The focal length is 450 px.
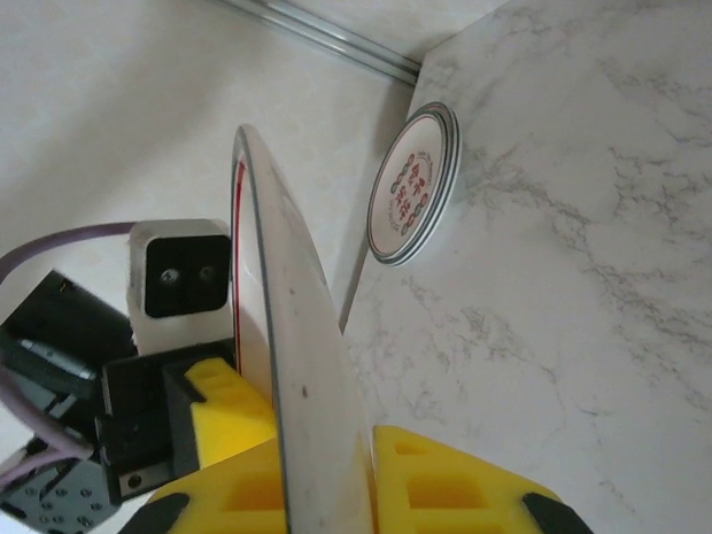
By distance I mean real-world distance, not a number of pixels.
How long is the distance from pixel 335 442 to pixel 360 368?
0.559 m

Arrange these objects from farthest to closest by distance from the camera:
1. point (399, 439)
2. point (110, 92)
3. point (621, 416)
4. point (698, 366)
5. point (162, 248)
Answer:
1. point (110, 92)
2. point (621, 416)
3. point (698, 366)
4. point (162, 248)
5. point (399, 439)

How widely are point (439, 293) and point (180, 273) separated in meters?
0.315

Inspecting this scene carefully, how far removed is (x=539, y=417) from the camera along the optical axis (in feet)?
1.024

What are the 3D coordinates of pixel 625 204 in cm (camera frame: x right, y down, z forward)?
(17.5, -4.0, 29.2)

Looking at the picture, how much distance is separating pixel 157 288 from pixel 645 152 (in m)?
0.300

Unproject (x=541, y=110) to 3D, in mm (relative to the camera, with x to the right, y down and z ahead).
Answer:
(161, -136, 393)

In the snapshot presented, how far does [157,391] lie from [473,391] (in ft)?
0.874

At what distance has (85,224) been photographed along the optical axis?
62.5 cm

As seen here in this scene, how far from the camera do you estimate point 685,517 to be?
21.7cm

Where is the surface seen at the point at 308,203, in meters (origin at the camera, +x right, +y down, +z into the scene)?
(-0.077, -0.101, 0.729)

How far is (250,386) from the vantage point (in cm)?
18.7

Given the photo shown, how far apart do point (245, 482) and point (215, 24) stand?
27.98 inches

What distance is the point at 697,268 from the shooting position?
0.791ft

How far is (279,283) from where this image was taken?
65 millimetres

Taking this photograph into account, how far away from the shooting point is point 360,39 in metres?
0.685

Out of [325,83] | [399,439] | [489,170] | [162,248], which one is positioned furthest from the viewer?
[325,83]

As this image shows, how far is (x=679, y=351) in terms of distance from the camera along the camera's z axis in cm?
23.9

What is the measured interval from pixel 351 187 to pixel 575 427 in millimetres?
541

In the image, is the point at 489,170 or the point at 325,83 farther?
the point at 325,83

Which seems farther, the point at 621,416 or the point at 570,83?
the point at 570,83

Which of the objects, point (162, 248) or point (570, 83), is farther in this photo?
point (570, 83)

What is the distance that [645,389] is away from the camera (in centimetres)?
24.9
